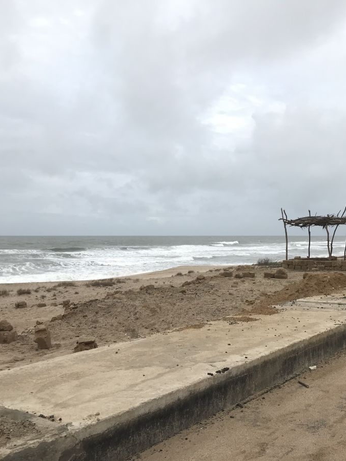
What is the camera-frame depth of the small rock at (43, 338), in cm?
669.9
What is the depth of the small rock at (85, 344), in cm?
571.1
